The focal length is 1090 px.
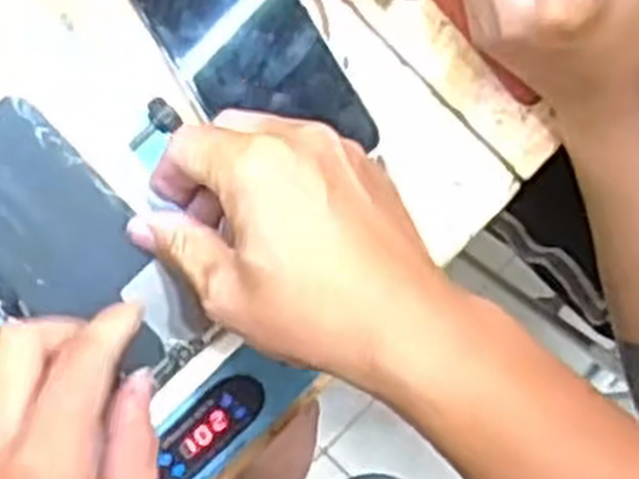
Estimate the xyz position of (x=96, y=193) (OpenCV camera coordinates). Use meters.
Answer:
(-0.094, -0.019, 0.450)

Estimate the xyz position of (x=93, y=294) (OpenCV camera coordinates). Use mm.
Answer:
(-96, 23, 454)

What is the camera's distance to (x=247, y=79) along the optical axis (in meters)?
0.577

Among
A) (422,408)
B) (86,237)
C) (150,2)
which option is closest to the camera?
(422,408)

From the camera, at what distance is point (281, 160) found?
1.279 ft

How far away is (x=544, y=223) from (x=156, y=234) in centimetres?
44.8

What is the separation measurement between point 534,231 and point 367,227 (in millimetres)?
460

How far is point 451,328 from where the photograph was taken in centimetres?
37.1

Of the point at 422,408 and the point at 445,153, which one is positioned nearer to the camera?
the point at 422,408

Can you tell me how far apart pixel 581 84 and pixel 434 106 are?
0.290 ft

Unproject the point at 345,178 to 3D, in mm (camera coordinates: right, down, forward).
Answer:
(9, -22, 400)

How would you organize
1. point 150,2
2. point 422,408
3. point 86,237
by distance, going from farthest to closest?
point 150,2 → point 86,237 → point 422,408

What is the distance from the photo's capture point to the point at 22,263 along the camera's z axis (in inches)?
17.80

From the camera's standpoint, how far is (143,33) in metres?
0.580

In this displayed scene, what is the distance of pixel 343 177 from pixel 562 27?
173 mm

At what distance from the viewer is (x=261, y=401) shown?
0.548 m

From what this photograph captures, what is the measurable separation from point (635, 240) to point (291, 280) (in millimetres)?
289

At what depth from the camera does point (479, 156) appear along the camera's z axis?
0.604 m

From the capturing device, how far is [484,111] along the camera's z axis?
605mm

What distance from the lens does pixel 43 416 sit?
376mm

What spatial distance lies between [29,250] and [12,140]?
0.153 feet

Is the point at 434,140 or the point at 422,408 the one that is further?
the point at 434,140

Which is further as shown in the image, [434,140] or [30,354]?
[434,140]
